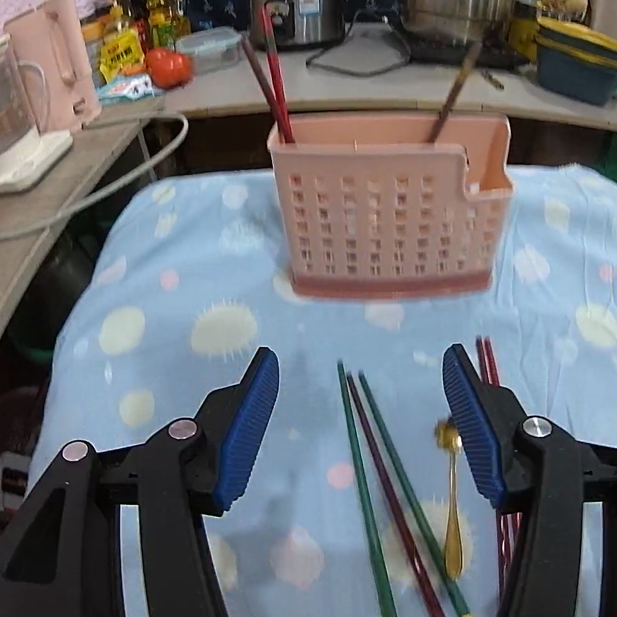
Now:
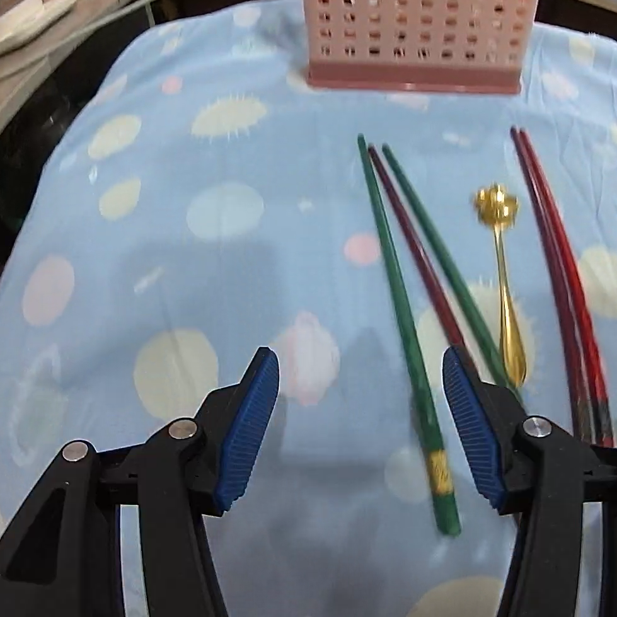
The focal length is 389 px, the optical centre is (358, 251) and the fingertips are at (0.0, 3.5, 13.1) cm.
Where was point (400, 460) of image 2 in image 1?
out of view
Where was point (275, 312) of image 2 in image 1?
[274, 525]
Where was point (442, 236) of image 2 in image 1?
[404, 464]
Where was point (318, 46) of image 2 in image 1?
[300, 263]
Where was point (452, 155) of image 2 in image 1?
[420, 377]
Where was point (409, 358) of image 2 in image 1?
[375, 571]
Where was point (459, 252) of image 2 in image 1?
[418, 476]
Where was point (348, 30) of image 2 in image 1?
[326, 252]
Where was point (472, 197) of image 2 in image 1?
[433, 427]
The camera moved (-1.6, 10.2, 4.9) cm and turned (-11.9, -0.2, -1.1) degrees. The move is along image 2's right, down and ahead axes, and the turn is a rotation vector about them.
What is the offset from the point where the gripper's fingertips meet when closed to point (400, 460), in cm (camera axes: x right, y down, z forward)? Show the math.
In image 1: out of view, so can't triangulate
Depth ≈ 14.6 cm
Right of the camera ≈ 1.7 cm
Down from the camera ≈ 8.8 cm
Offset = (right, down, depth) − fingertips = (1.7, 8.8, 14.6) − (0.0, 3.5, 13.1) = (1.7, 5.3, 1.5) cm
If I closed now, would that point be between the fingertips? no
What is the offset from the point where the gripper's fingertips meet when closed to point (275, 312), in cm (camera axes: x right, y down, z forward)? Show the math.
In image 1: (274, 525)
Lens distortion: too large to triangulate
Depth ≈ 18.7 cm
Right of the camera = (x − centre x) × depth / focal length = (275 − 358) × 18.7 / 389 = -4.0 cm
Down from the camera = (y − centre y) × depth / focal length = (312 − 251) × 18.7 / 389 = 2.9 cm
Offset = (right, down, depth) − fingertips = (-4.0, 2.9, 18.7) − (0.0, 3.5, 13.1) = (-4.0, -0.6, 5.6) cm
If I closed now, would that point be between the fingertips? no
